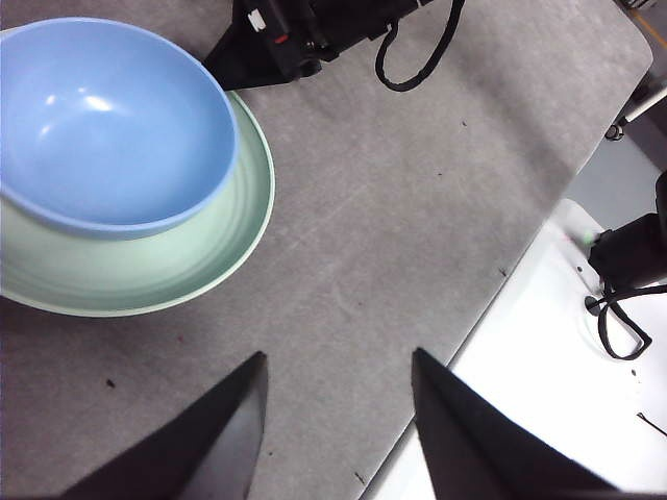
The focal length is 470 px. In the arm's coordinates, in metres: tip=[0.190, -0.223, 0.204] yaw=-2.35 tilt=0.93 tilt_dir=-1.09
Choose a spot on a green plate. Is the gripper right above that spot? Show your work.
Green plate: at (56, 271)
Spot straight below the gripper: (223, 450)
Gap right in the image ~ -0.103 m
Gap up in the image ~ 0.084 m
Image right, in the arm's axes = (cos(yaw), sin(yaw)) = (cos(-2.35), sin(-2.35)) = (-0.703, -0.711)
Image up, in the arm's axes = (-sin(yaw), cos(yaw)) = (0.711, -0.703)
Move = gap right * image right + gap up * image up = -0.103 * (-0.703, -0.711) + 0.084 * (0.711, -0.703) = (0.132, 0.014) m
Goal = tip + move = (0.190, -0.223) + (0.132, 0.014) = (0.322, -0.209) m
Length of the move = sqrt(0.132**2 + 0.014**2) = 0.133 m
Lined up (within 0.02 m)? 0.133 >= 0.02, so no
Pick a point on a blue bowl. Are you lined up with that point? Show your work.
Blue bowl: at (119, 125)
Spot straight below the gripper: (223, 450)
Gap right in the image ~ -0.093 m
Gap up in the image ~ 0.189 m
Image right, in the arm's axes = (cos(yaw), sin(yaw)) = (cos(-2.35), sin(-2.35)) = (-0.703, -0.711)
Image up, in the arm's axes = (-sin(yaw), cos(yaw)) = (0.711, -0.703)
Move = gap right * image right + gap up * image up = -0.093 * (-0.703, -0.711) + 0.189 * (0.711, -0.703) = (0.200, -0.067) m
Goal = tip + move = (0.190, -0.223) + (0.200, -0.067) = (0.390, -0.290) m
Length of the move = sqrt(0.200**2 + (-0.067)**2) = 0.211 m
Lined up (within 0.02 m)? 0.211 >= 0.02, so no
